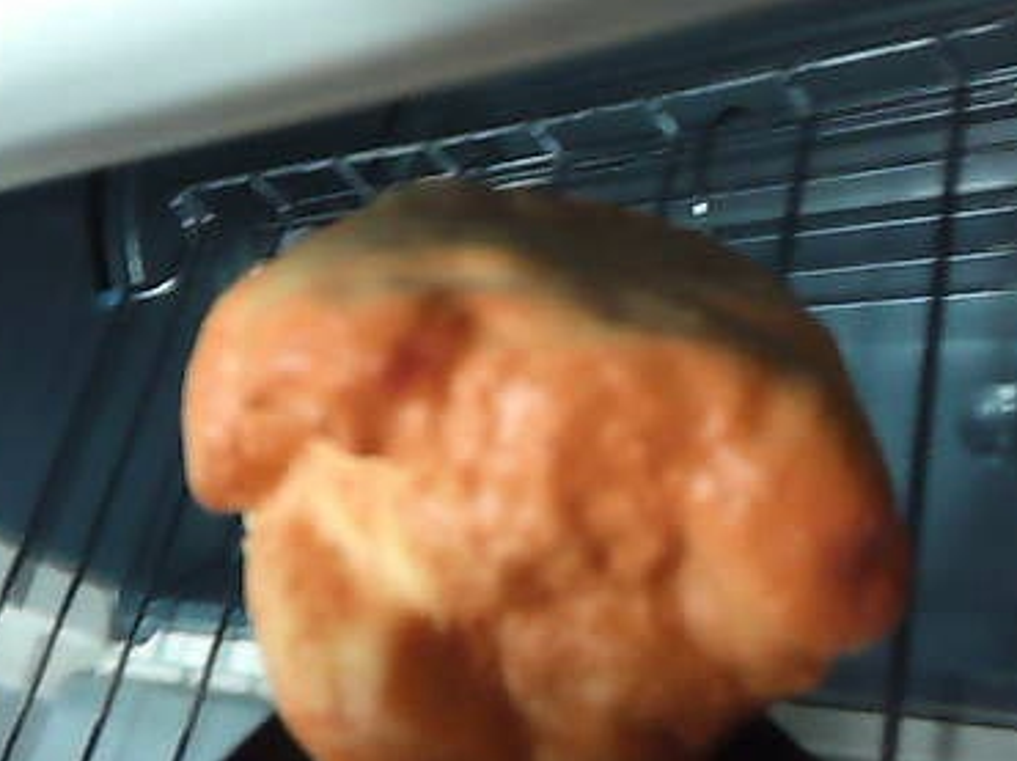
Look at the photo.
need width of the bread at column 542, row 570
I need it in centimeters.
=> 4.3 centimeters wide.
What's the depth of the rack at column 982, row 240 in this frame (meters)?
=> Looks like 0.224 meters.
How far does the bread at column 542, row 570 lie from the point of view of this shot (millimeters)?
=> Depth: 75 millimeters.
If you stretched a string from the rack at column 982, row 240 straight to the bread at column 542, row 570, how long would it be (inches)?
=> Close to 6.9 inches.
